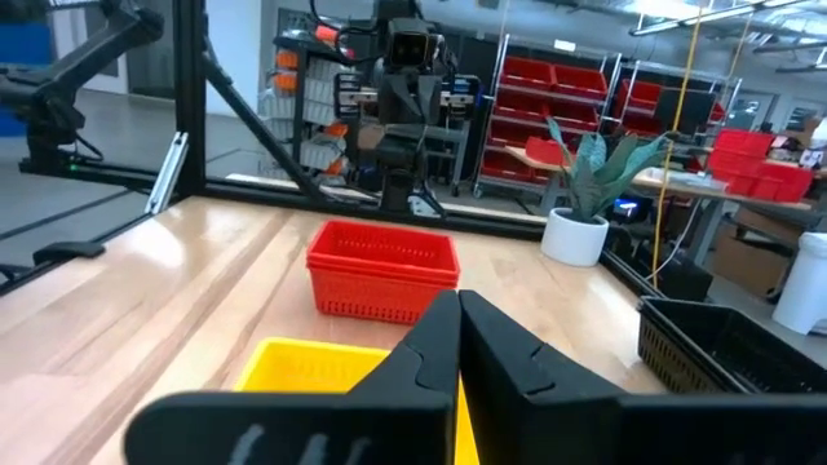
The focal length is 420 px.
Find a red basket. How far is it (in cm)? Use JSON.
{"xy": [383, 269], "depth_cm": 41.4}
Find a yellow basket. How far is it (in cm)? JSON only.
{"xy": [293, 366], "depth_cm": 26.0}
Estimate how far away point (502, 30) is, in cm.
408.2
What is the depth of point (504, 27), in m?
4.087
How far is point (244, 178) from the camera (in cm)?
84.1
